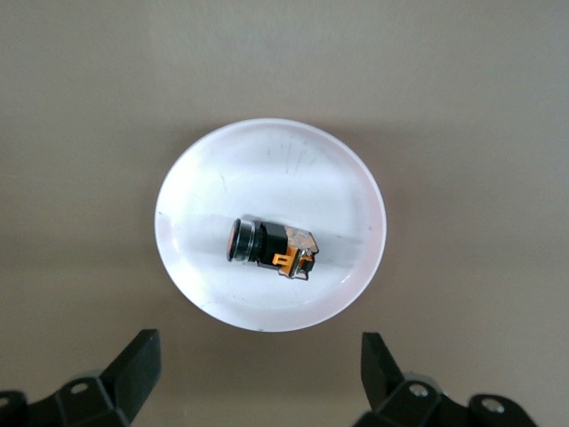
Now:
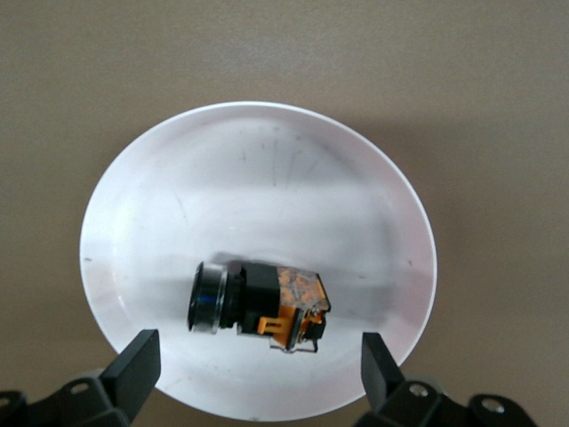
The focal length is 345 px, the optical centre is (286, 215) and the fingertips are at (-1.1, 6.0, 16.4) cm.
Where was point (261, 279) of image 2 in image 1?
[276, 231]
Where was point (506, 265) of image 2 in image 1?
[431, 234]
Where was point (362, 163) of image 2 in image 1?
[344, 162]
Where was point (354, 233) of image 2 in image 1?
[335, 207]
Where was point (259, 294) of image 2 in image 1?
[275, 239]
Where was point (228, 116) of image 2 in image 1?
[261, 126]
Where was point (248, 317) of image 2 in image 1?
[267, 252]
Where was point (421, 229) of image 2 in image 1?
[378, 207]
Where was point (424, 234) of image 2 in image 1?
[379, 211]
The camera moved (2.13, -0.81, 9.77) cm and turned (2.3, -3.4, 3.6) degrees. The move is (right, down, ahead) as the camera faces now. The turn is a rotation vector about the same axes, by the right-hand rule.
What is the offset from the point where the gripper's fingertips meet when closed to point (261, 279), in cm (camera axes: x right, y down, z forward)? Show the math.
In image 1: (276, 231)
Lens distortion: small
Corrected for the turn = (276, 231) rotated by (-2.3, 3.4, -3.6) degrees = (298, 245)
Shift in x = 298 − 261 = 37 px
Pixels from centre = 298 − 286 = 12 px
Depth = (focal length × move right − pixels from centre × move ahead) / shift = (345 × 2.13 − 12 × 9.77) / 37 = (734.85 − 117.24) / 37 = 617.61 / 37 = 16.7 cm
Right of the camera = (x − centre x) × depth / focal length = (261 − 286) × 16.7 / 345 = -1.2 cm
Down from the camera = (y − centre y) × depth / focal length = (279 − 215) × 16.7 / 345 = 3.1 cm
From the fingertips = (right, down, depth) − fingertips = (-1.2, 3.1, 16.7) − (-1.1, 6.0, 16.4) = (-0.1, -2.9, 0.3) cm
Between the fingers? no
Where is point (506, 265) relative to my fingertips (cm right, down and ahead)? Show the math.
In image 1: (431, 234)
Lens distortion: small
Corrected for the turn = (431, 234) rotated by (-2.3, 3.4, -3.6) degrees = (458, 239)
Shift in x = 458 − 506 = -48 px
Pixels from centre = 458 − 286 = 172 px
Depth = (focal length × move right − pixels from centre × move ahead) / shift = (345 × 2.13 − 172 × 9.77) / (-48) = (734.85 − 1680.44) / (-48) = -945.59 / (-48) = 19.7 cm
Right of the camera = (x − centre x) × depth / focal length = (506 − 286) × 19.7 / 345 = 12.6 cm
Down from the camera = (y − centre y) × depth / focal length = (265 − 215) × 19.7 / 345 = 2.9 cm
From the fingertips = (right, down, depth) − fingertips = (12.6, 2.9, 19.7) − (-1.1, 6.0, 16.4) = (13.7, -3.1, 3.3) cm
Between the fingers? no
